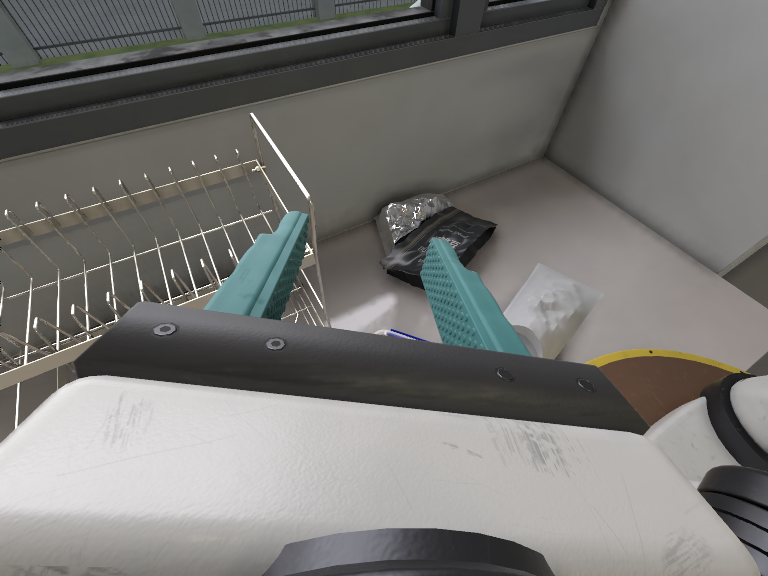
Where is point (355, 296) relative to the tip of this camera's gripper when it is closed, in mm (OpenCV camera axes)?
(-54, 42, 551)

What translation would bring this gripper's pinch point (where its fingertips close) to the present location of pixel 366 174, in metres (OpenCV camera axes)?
(-0.031, -0.236, 0.576)

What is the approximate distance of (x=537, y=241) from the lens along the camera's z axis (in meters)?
0.85

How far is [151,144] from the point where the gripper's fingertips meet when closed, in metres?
0.51

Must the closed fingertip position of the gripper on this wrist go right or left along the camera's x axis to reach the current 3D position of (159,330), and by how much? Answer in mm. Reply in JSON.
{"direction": "left", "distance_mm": 34}

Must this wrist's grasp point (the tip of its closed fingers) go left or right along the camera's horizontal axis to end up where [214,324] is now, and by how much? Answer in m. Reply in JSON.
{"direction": "left", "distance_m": 0.026}

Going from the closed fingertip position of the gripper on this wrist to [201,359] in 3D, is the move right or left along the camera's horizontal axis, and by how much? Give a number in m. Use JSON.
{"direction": "left", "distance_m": 0.024}

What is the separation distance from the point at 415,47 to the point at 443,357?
2.284 ft

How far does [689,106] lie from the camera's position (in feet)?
2.36

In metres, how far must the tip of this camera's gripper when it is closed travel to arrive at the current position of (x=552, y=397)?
0.13

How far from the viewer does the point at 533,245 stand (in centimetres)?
83.8

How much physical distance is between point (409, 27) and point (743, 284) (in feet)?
5.02

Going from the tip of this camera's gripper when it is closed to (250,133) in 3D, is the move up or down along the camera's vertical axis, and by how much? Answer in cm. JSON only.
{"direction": "up", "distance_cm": 24.0}

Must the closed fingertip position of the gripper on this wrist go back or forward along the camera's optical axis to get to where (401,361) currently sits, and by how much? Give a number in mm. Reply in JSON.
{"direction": "back", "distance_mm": 113}

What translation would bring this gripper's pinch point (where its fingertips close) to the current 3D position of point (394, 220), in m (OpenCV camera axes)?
(0.035, -0.142, 0.633)

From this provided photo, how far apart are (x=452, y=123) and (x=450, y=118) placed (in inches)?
0.65

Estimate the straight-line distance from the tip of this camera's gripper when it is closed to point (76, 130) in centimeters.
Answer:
51.9

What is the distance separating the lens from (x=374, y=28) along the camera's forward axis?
1.878 ft

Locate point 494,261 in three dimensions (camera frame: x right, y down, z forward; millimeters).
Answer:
(266, -64, 803)

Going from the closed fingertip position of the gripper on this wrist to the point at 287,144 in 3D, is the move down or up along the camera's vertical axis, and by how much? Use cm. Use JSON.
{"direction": "up", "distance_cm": 24.2}
